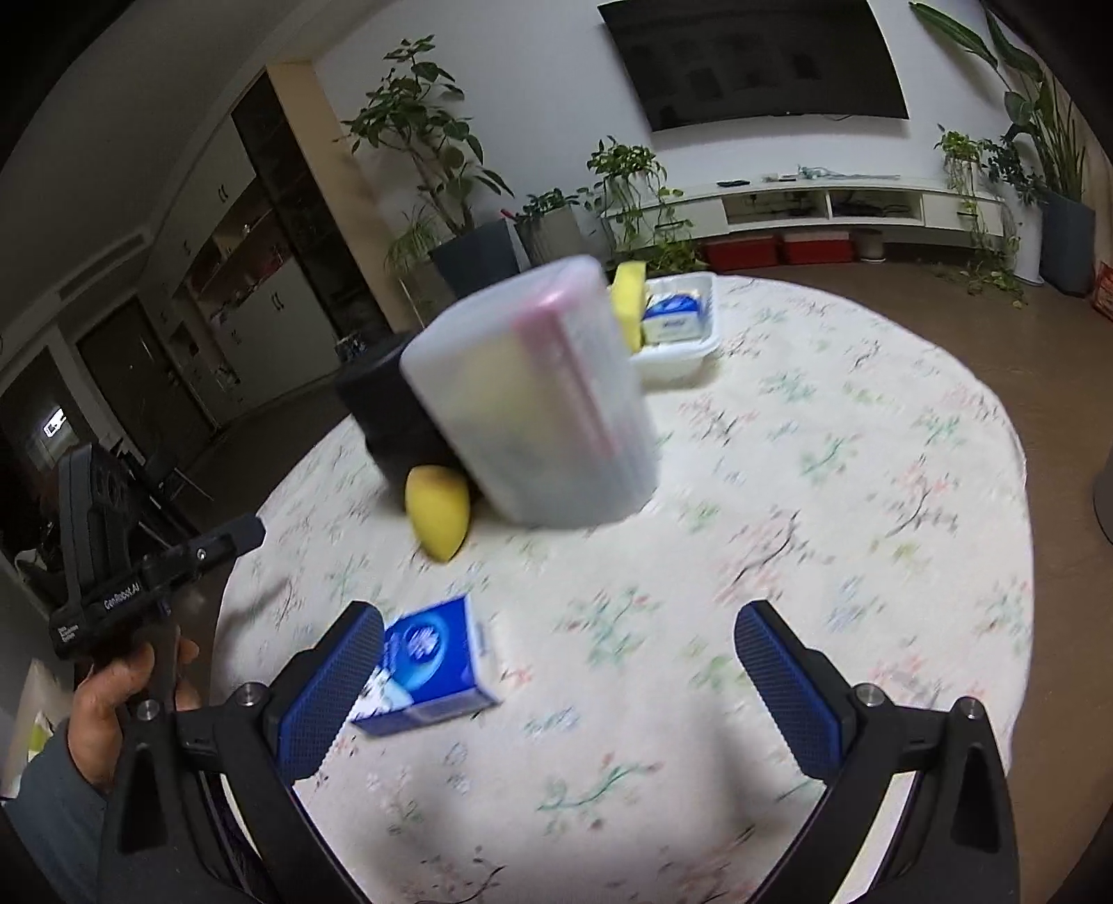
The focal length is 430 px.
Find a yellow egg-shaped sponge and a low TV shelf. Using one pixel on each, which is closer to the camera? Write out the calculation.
Yellow egg-shaped sponge: pixel (437, 513), depth ≈ 24.3 cm
Low TV shelf: pixel (835, 202), depth ≈ 131.5 cm
Comparison: 24.3 < 131.5
Answer: yellow egg-shaped sponge
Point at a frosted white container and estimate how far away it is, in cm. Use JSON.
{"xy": [536, 404], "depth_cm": 18.9}
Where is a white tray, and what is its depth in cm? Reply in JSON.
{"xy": [679, 359], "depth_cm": 28.5}
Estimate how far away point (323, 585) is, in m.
0.279
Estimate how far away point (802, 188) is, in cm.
123.1
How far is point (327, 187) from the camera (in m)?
1.765
